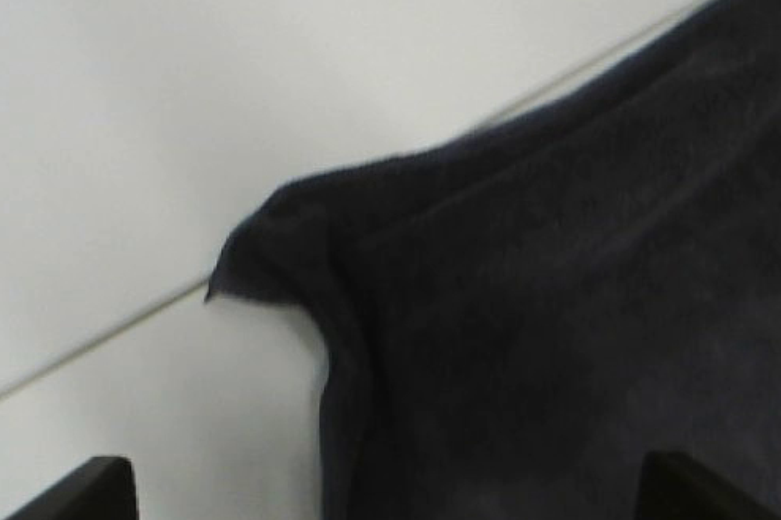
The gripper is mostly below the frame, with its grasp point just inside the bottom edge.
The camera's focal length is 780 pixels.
Is 40 cm more than the distance from the fingertips to the towel at pixel 595,356?
=> yes
